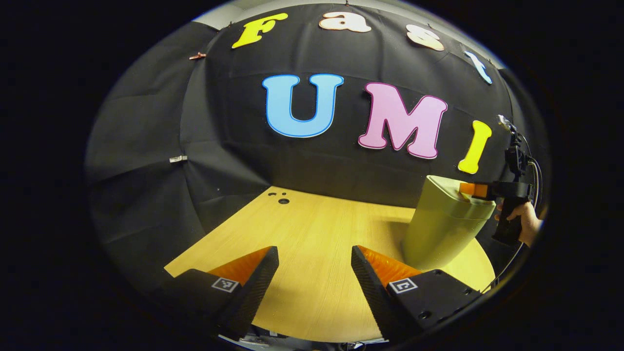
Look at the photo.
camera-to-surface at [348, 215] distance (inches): 27
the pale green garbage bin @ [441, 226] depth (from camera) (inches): 10
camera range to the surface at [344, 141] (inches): 24
